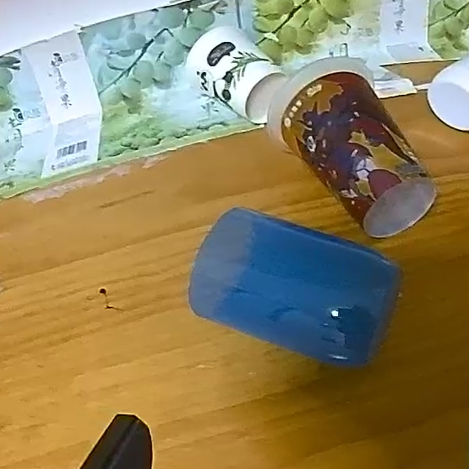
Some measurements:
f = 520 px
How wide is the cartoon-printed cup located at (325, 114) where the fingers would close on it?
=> 6.3 cm
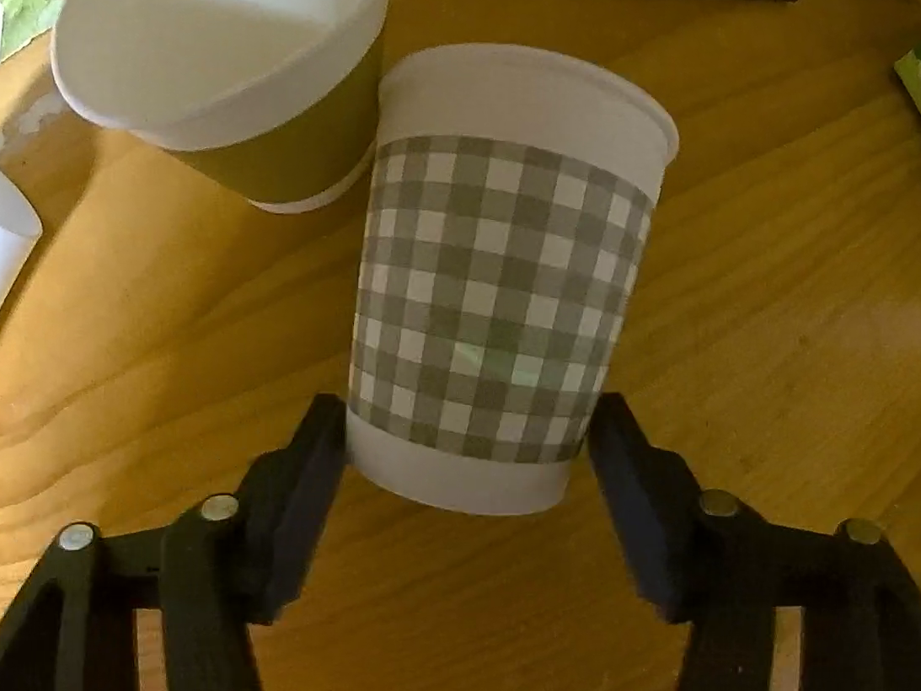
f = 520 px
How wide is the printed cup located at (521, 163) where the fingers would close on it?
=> 5.5 cm
